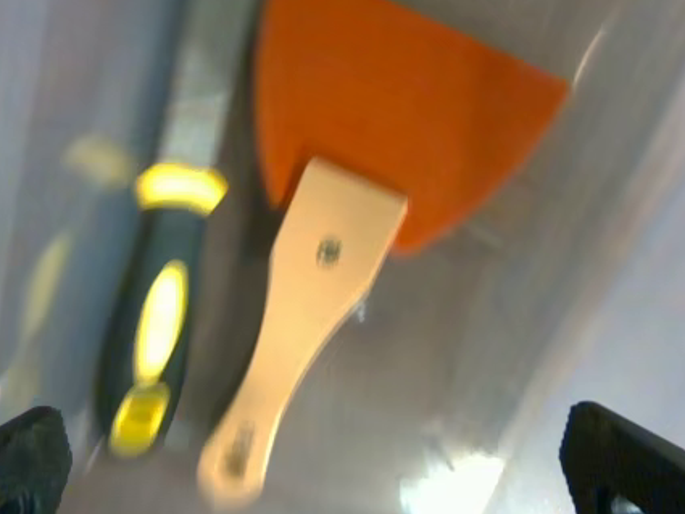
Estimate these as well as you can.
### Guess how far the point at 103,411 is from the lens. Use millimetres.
approx. 177 mm

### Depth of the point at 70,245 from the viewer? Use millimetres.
approx. 184 mm

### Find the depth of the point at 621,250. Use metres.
approx. 0.192 m

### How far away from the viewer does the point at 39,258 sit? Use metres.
approx. 0.185 m

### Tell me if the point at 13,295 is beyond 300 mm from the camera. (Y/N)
N

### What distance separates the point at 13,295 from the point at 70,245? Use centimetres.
approx. 3.1 cm

